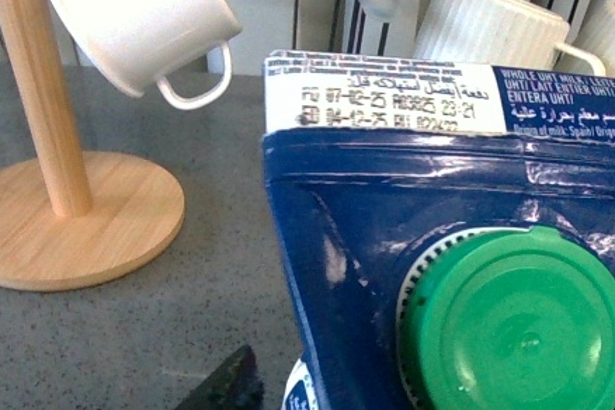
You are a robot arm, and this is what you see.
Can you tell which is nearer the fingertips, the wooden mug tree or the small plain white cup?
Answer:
The small plain white cup is the closer one.
